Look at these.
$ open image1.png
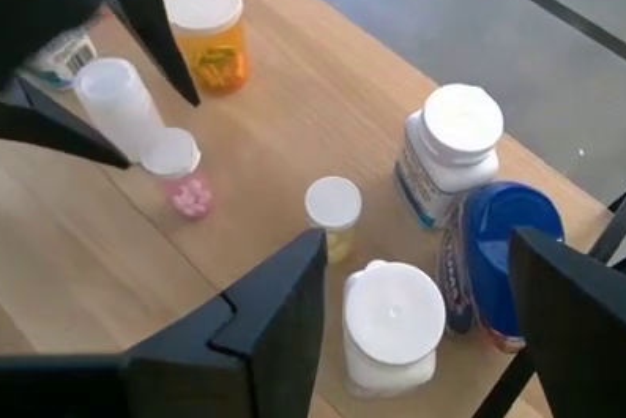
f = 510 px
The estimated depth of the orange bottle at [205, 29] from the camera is 28.2 centimetres.
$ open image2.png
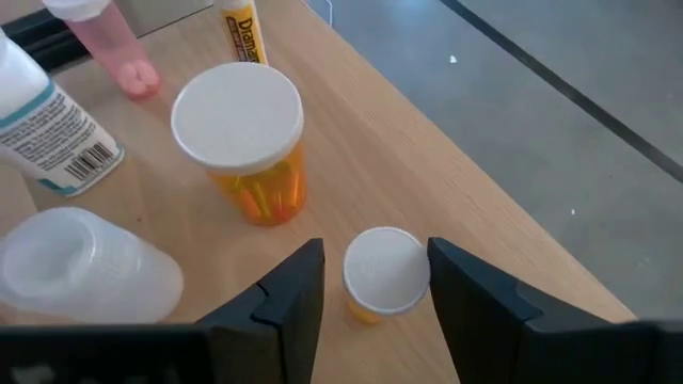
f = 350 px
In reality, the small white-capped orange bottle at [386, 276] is 2.5 centimetres wide.
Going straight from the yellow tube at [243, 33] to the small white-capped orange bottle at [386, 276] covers 13.7 centimetres.
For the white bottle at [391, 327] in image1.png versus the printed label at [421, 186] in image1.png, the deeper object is the printed label.
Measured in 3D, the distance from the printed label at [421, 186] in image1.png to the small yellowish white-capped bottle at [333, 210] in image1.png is 5.5 centimetres.
